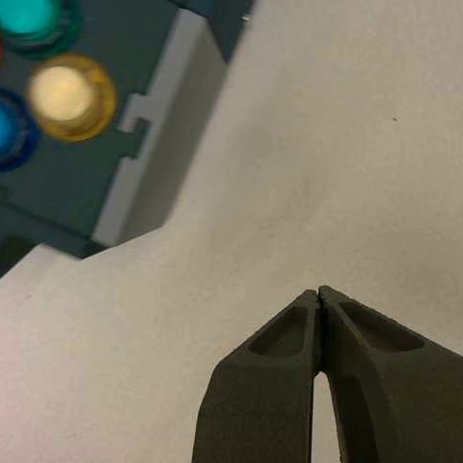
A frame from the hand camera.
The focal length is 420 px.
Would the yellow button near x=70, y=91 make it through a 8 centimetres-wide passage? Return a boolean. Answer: true
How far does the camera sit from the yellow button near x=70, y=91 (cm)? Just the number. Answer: 15.4
